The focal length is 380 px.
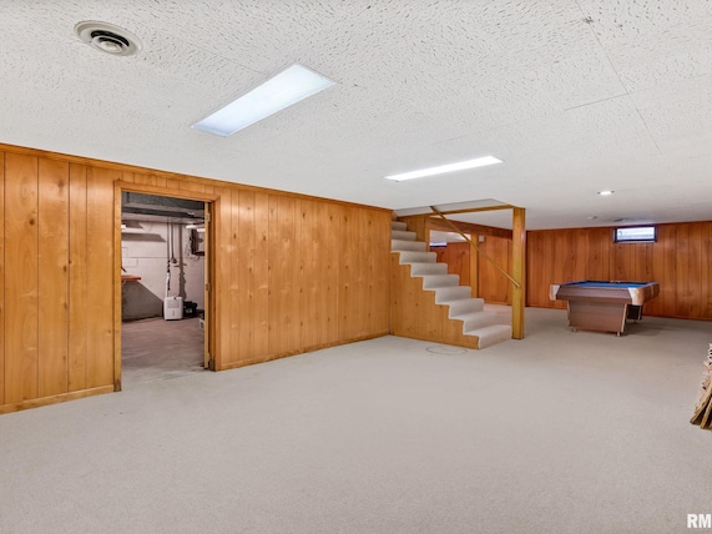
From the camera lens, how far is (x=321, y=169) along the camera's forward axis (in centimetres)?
365

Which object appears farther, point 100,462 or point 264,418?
point 264,418

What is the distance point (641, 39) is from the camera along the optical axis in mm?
1495

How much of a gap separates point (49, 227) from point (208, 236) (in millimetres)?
1479

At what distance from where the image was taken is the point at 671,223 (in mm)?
8503

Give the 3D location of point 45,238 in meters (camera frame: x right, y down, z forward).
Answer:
(-2.63, -0.24, 3.14)

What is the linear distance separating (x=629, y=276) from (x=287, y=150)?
9.35m

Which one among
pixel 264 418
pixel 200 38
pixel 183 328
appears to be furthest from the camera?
pixel 183 328

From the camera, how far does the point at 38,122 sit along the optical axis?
2401 millimetres

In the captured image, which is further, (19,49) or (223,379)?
(223,379)

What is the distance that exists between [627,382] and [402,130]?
11.4 feet

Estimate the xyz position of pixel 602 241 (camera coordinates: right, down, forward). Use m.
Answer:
(6.07, -0.63, 9.44)

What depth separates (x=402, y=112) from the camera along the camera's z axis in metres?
2.25

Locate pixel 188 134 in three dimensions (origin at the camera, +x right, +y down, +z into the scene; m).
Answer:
(-1.17, -0.93, 2.61)

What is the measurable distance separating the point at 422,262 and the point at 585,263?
5551 millimetres

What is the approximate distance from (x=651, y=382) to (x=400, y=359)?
8.44 feet

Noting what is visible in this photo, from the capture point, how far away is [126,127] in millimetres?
2497

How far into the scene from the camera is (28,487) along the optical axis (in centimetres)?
199

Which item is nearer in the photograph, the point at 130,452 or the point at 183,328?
the point at 130,452

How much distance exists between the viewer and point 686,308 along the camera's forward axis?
27.6ft

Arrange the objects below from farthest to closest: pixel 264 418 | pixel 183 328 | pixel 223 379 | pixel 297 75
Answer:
pixel 183 328
pixel 223 379
pixel 264 418
pixel 297 75

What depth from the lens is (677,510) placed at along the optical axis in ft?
6.13

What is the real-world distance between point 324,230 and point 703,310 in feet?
27.8
